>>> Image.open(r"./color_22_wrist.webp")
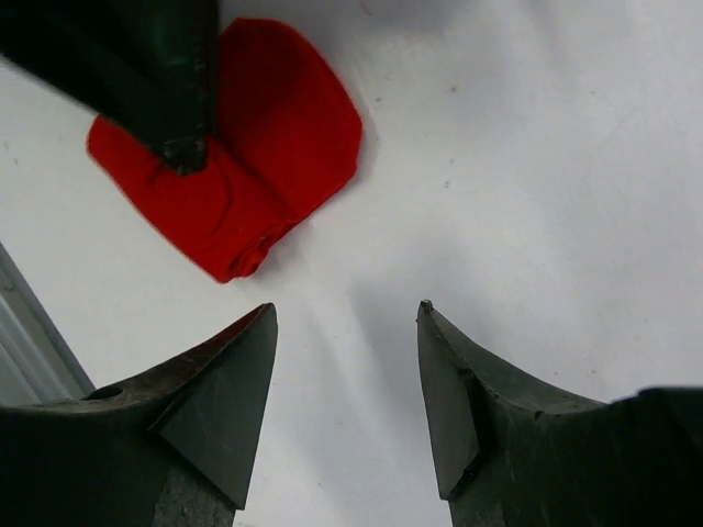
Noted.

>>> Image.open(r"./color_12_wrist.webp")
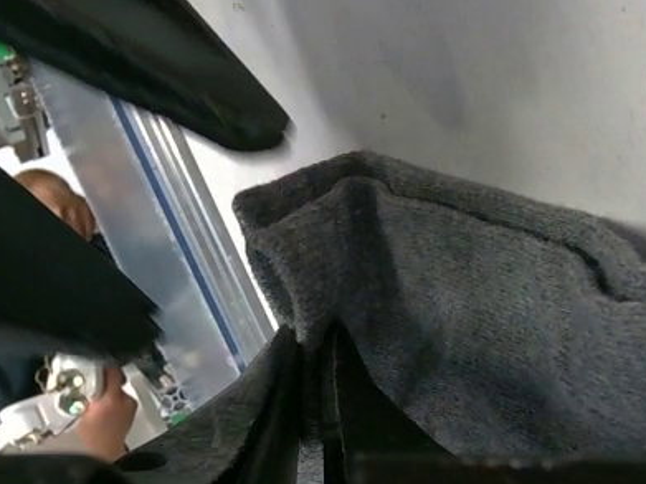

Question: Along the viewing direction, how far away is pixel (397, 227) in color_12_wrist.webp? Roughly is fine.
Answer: ~13 centimeters

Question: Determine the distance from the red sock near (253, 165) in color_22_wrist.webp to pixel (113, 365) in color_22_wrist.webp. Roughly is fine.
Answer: ~14 centimeters

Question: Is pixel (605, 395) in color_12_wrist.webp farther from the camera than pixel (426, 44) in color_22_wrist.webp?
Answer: no

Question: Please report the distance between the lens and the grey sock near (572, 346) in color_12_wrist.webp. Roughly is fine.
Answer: ~9 centimeters

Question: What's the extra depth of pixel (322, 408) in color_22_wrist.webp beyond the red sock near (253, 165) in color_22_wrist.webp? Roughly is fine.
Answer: ~4 centimeters

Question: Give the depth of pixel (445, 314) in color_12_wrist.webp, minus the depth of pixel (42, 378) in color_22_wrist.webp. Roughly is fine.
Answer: -11 centimeters

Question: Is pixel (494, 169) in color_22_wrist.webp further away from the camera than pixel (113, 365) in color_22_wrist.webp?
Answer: no

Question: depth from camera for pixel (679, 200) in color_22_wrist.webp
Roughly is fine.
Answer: ~18 centimeters

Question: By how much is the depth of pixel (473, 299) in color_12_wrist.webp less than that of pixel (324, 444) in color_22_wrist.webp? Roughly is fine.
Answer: 12 centimeters

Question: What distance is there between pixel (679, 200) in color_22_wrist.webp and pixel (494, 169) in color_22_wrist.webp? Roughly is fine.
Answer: ~8 centimeters

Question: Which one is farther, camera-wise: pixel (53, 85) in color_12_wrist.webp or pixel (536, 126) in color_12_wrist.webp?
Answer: pixel (53, 85) in color_12_wrist.webp

